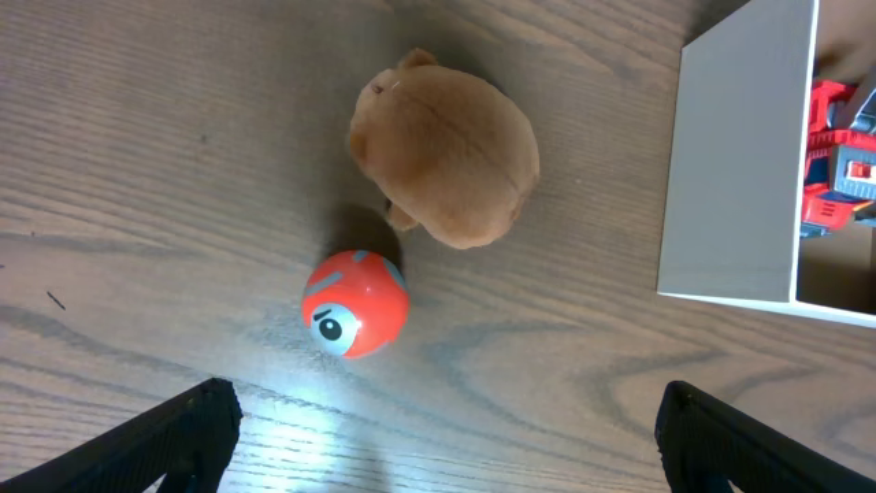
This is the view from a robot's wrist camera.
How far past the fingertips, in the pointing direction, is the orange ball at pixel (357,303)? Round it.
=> 0.12 metres
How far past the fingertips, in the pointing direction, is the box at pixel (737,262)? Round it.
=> 0.15 metres
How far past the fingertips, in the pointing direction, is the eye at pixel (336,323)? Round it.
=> 0.11 metres
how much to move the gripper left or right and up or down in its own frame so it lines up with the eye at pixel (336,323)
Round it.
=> Left 0.05 metres / down 0.06 metres
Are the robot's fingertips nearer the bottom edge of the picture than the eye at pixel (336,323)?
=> Yes
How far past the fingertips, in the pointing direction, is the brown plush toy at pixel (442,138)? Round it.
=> 0.15 metres
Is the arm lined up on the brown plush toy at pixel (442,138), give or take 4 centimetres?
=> Yes
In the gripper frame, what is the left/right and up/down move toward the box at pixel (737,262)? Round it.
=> Right 0.17 metres / down 0.04 metres
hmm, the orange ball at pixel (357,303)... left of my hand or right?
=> Left
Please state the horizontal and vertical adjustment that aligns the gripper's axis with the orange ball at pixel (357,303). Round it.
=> Left 0.04 metres / down 0.05 metres
